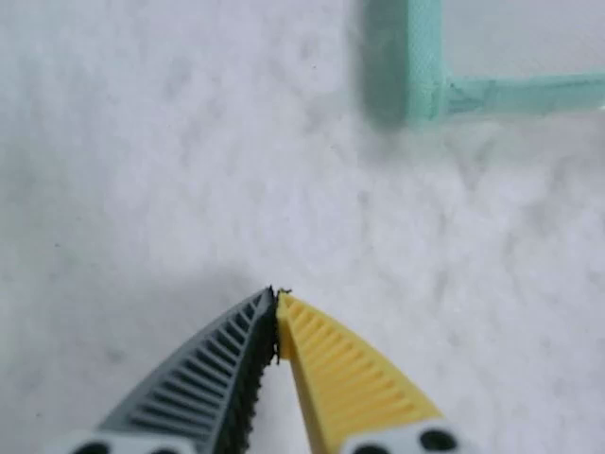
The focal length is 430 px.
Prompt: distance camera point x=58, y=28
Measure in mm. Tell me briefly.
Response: The camera sees point x=58, y=28 at a depth of 170 mm.

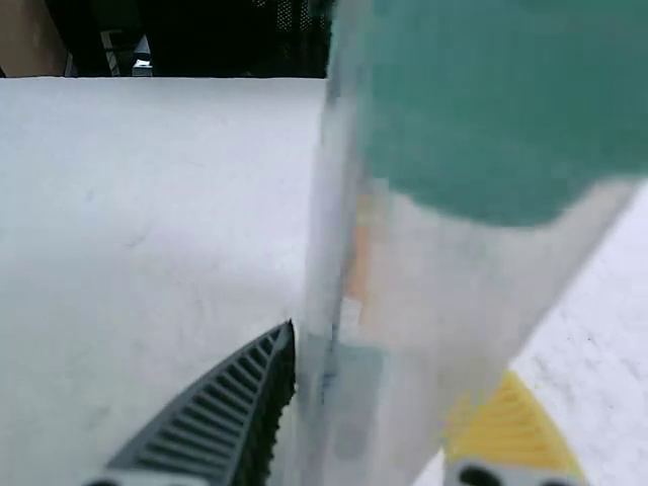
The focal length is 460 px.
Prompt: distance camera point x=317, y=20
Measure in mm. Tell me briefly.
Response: The camera sees point x=317, y=20 at a depth of 542 mm.

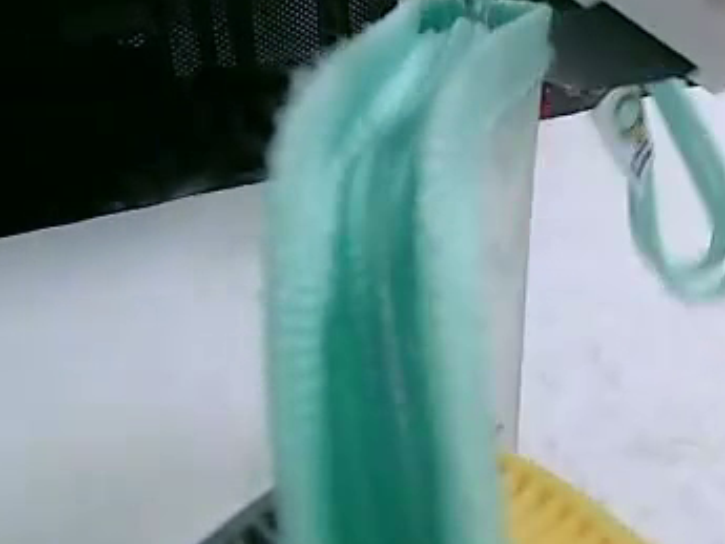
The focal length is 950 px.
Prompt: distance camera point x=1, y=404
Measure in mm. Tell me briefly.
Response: The camera sees point x=1, y=404 at a depth of 400 mm.

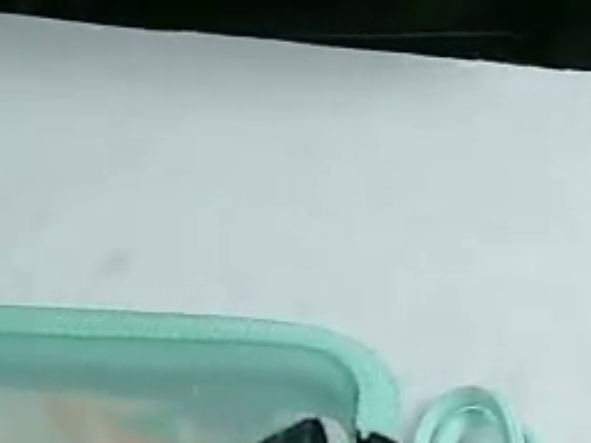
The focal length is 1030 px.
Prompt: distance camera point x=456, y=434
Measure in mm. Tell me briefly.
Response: The camera sees point x=456, y=434 at a depth of 281 mm.

